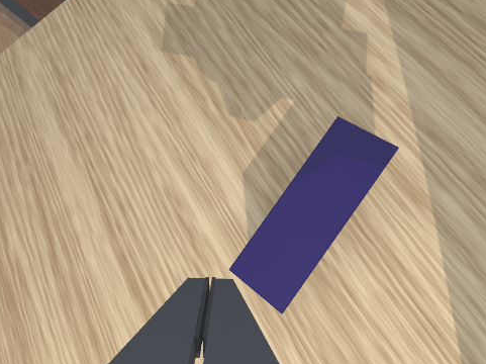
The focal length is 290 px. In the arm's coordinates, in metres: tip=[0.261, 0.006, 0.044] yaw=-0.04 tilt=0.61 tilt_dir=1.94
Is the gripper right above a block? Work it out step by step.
Block: at (312, 212)
Going straight down, the gripper lands at: (257, 273)
Error right in the picture ~ 0.040 m
Error up in the picture ~ 0.034 m
Picture right, in the arm's axes = (cos(yaw), sin(yaw)) = (cos(-0.04), sin(-0.04)) = (0.999, -0.040)
Picture up, in the arm's axes = (-sin(yaw), cos(yaw)) = (0.040, 0.999)
Move = error right * picture right + error up * picture up = 0.040 * (0.999, -0.040) + 0.034 * (0.040, 0.999) = (0.041, 0.032) m
Goal = tip + move = (0.261, 0.006) + (0.041, 0.032) = (0.302, 0.038) m
Length of the move = sqrt(0.041**2 + 0.032**2) = 0.052 m
Lined up (within 0.02 m)? 0.052 >= 0.02, so no
